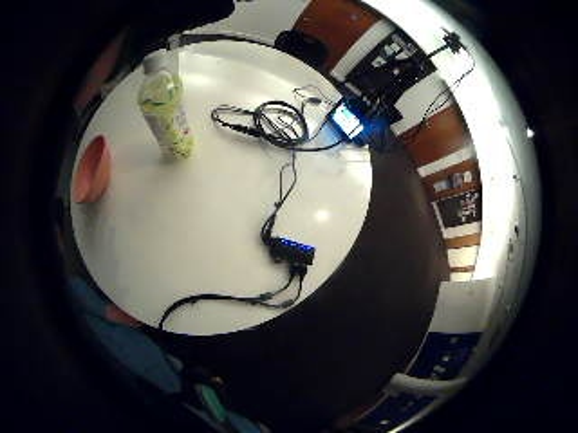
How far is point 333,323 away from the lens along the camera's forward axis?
0.88m

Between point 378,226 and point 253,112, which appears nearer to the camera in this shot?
point 253,112

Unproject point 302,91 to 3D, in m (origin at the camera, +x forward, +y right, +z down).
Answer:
(0.447, 0.038, -0.485)

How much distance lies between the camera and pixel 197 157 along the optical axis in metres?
0.24

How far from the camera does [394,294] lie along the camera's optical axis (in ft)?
3.84

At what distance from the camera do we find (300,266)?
264 mm

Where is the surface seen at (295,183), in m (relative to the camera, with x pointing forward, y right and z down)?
(0.322, 0.005, -0.061)

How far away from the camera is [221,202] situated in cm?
24.1

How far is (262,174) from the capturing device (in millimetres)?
292

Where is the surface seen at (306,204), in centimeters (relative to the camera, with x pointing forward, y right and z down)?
(32.2, 3.0, -0.9)

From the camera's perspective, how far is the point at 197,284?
0.19m

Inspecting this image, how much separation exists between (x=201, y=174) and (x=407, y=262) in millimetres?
2232

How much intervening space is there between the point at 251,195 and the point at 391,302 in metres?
1.83

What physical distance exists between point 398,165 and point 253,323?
9.285 feet

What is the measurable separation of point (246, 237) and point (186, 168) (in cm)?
18.5

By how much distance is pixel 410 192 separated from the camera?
1953mm

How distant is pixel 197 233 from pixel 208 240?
0.02m

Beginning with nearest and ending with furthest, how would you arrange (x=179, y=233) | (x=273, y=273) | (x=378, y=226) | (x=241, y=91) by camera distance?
1. (x=179, y=233)
2. (x=273, y=273)
3. (x=241, y=91)
4. (x=378, y=226)

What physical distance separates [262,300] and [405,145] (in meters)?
3.67

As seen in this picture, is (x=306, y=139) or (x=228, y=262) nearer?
(x=228, y=262)

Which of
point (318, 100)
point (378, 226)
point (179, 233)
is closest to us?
point (179, 233)

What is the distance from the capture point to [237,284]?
21.8 centimetres
